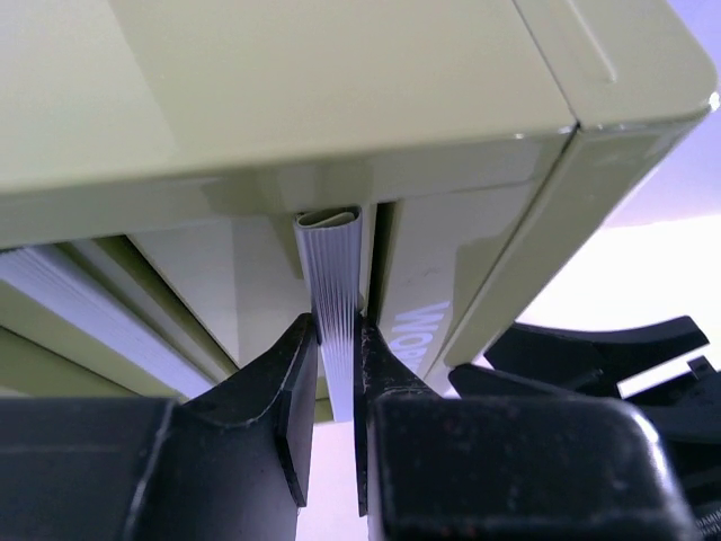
In camera coordinates, the ribbed silver drawer handle at (335, 282) has a depth of 11.4 cm.
The spot at pixel (632, 37) sits 8.3 cm from the camera.
The ribbed silver drawer handle at (335, 282) and the spot at pixel (606, 92) sit about 7.1 cm from each other.
The camera is separated from the spot at pixel (418, 88) by 7.7 cm.
Measured point to point, the spot at pixel (287, 461) and the spot at pixel (676, 38) are 10.8 cm apart.
The Euclidean distance from the spot at pixel (418, 88) to the spot at pixel (335, 304) measures 6.6 cm.
